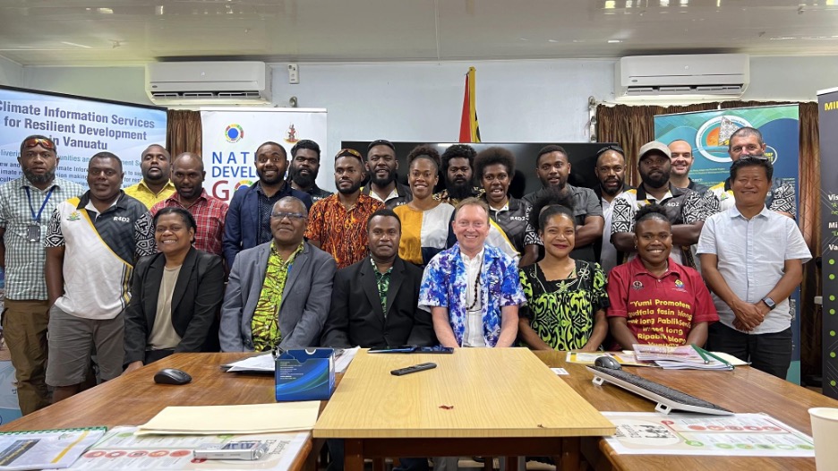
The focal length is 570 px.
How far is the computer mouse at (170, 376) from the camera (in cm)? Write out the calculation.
Opposite edges: (153, 376), (192, 378)
Actual span across the line of sight ≈ 12.6 cm
Span in pixels = sqrt((192 - 153)^2 + (378 - 376)^2) = 39 px
Depth = focal length * actual span / span in pixels = 570 * 12.6 / 39 = 184.2 cm
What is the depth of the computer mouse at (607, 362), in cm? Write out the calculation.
Opposite edges: (593, 361), (621, 365)
Actual span across the line of sight ≈ 9.6 cm
Span in pixels = sqrt((621 - 593)^2 + (365 - 361)^2) = 28 px
Depth = focal length * actual span / span in pixels = 570 * 9.6 / 28 = 195.4 cm
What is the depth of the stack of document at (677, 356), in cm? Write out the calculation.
Opposite edges: (635, 357), (725, 360)
Actual span across the line of sight ≈ 34.5 cm
Span in pixels = sqrt((725 - 635)^2 + (360 - 357)^2) = 90 px
Depth = focal length * actual span / span in pixels = 570 * 34.5 / 90 = 218.5 cm
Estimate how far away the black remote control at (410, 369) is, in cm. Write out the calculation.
Opposite edges: (390, 374), (436, 364)
Actual span across the line of sight ≈ 16.0 cm
Span in pixels = sqrt((436 - 390)^2 + (374 - 364)^2) = 47 px
Depth = focal length * actual span / span in pixels = 570 * 16.0 / 47 = 194.0 cm
